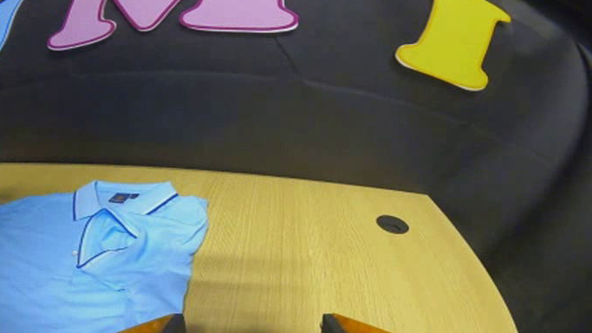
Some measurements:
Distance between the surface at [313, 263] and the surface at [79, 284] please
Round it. 29 centimeters
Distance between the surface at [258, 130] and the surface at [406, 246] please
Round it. 33 centimeters
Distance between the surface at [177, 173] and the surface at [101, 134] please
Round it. 19 centimeters
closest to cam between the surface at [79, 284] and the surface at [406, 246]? The surface at [79, 284]
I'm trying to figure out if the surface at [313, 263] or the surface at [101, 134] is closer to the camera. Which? The surface at [313, 263]
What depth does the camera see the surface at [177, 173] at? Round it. 47 centimeters
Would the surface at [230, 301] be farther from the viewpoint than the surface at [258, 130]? No
